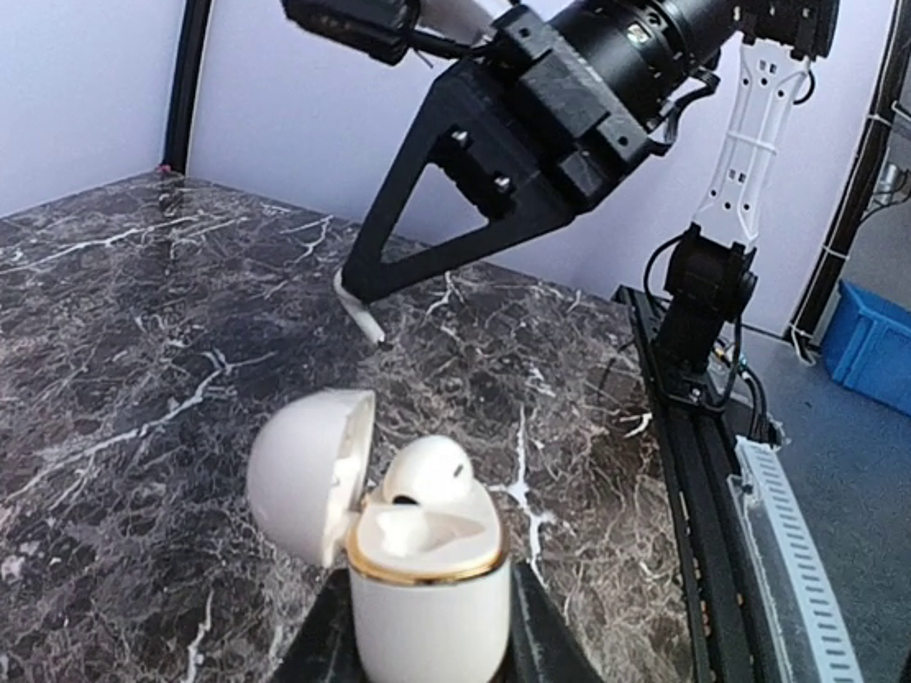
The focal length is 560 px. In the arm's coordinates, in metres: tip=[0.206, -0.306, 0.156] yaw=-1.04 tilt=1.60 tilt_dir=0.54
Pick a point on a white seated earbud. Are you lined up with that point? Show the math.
White seated earbud: at (430, 473)
Spot straight below the gripper: (433, 589)
Gap right in the picture ≈ -0.007 m
Gap up in the picture ≈ 0.004 m
Picture right, in the arm's axes = (cos(yaw), sin(yaw)) = (cos(-1.04), sin(-1.04)) = (0.506, -0.862)
Picture up, in the arm's axes = (-sin(yaw), cos(yaw)) = (0.862, 0.506)
Move = gap right × picture right + gap up × picture up = -0.007 × (0.506, -0.862) + 0.004 × (0.862, 0.506) = (0.000, 0.008) m
Target = tip + move = (0.206, -0.306) + (0.000, 0.008) = (0.206, -0.298) m
Distance to move = √(0.000² + 0.008²) = 0.008 m
Lined up (within 0.02 m)? 0.008 < 0.02, so yes
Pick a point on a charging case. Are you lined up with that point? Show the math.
Charging case: at (427, 563)
Spot straight below the gripper: (433, 589)
Gap right in the picture ≈ -0.008 m
Gap up in the picture ≈ -0.018 m (measured in the arm's xy plane; from this camera angle, the point appears above the landing spot)
Picture right, in the arm's axes = (cos(yaw), sin(yaw)) = (cos(-1.04), sin(-1.04)) = (0.506, -0.862)
Picture up, in the arm's axes = (-sin(yaw), cos(yaw)) = (0.862, 0.506)
Move = gap right × picture right + gap up × picture up = -0.008 × (0.506, -0.862) + (-0.018) × (0.862, 0.506) = (-0.020, -0.002) m
Target = tip + move = (0.206, -0.306) + (-0.020, -0.002) = (0.186, -0.308) m
Distance to move = √((-0.020)² + (-0.002)²) = 0.02010 m
Lined up (within 0.02 m)? 0.02010 ≥ 0.02, so no
